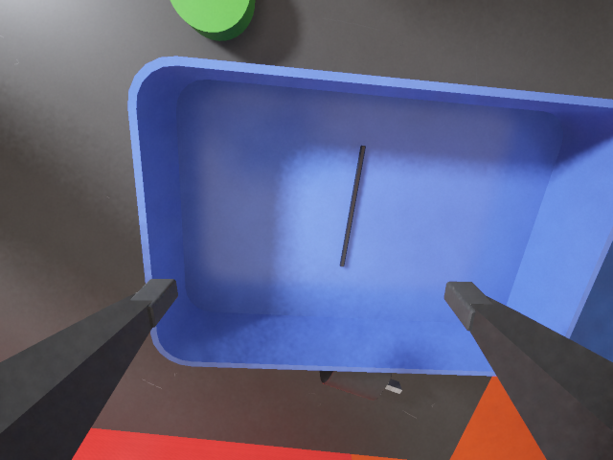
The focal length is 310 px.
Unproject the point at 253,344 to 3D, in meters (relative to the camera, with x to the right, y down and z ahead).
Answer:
(-0.035, 0.074, 0.203)

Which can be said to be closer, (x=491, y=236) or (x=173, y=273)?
(x=173, y=273)

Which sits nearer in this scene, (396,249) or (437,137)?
(437,137)

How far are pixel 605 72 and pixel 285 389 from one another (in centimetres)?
31.5

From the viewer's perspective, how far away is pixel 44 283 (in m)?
0.221

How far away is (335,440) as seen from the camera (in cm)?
28.7

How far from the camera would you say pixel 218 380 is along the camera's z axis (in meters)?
0.258

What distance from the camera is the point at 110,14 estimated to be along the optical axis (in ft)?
0.556

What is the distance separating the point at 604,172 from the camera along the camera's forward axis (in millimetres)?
173

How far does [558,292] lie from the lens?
196 mm

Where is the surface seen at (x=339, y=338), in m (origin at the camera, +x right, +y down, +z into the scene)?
(0.023, 0.075, 0.215)

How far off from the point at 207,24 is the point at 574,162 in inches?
8.88

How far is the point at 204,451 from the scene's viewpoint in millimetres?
540

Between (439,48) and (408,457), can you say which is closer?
(439,48)

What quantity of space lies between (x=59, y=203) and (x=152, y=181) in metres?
0.094

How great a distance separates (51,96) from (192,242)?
0.382 ft

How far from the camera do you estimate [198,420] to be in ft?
0.891

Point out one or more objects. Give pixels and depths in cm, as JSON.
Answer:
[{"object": "bin", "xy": [416, 224], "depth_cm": 21.6}]
